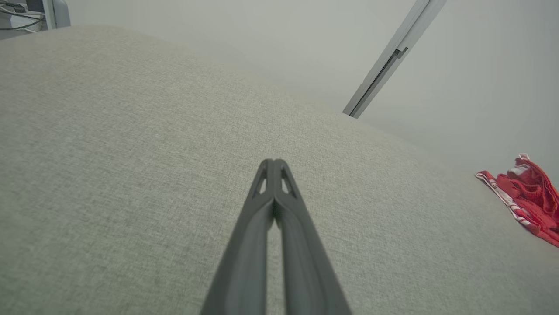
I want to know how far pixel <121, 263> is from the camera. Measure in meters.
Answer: Somewhere near 0.126 meters.
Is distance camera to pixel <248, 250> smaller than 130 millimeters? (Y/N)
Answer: Y
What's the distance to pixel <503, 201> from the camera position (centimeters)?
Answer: The camera is 41.3 centimeters from pixel <503, 201>.
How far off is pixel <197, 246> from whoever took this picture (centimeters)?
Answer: Depth: 14.7 centimeters.
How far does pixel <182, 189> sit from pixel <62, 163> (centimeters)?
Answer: It's about 8.6 centimeters.
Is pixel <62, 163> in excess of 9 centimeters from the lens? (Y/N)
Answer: Y
